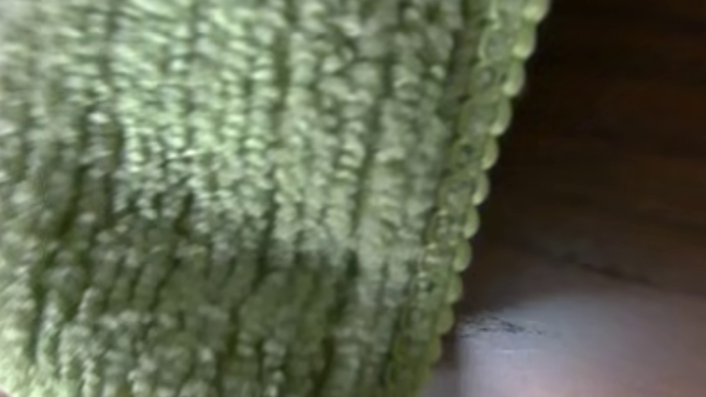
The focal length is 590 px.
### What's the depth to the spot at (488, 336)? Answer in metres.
About 0.094 metres

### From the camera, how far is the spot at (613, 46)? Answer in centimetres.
About 6.4 centimetres

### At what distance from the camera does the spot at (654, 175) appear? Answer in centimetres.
About 7.0 centimetres

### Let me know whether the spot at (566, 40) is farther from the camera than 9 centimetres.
No

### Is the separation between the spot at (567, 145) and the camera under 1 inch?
No

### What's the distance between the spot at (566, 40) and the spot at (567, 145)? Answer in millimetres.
About 13 millimetres

